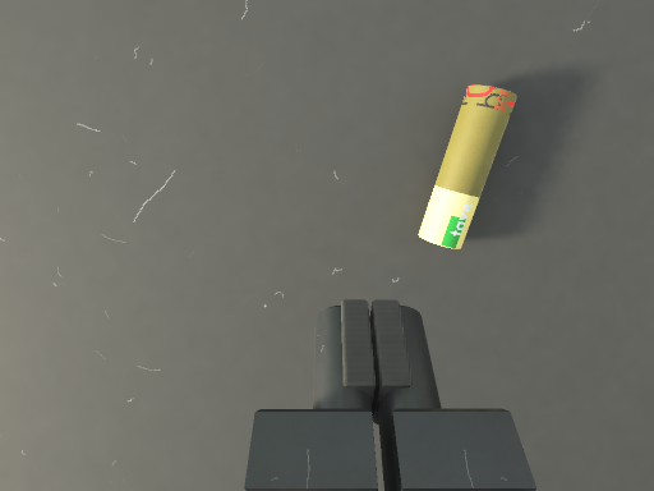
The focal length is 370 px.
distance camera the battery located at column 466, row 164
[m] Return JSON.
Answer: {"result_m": 0.159}
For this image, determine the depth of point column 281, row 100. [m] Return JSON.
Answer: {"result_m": 0.190}
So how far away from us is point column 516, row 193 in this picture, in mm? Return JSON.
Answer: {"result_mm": 176}
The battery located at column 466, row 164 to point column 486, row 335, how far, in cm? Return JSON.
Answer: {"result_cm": 9.3}
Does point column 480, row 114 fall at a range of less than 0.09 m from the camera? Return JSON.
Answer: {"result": false}
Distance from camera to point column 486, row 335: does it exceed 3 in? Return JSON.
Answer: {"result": true}
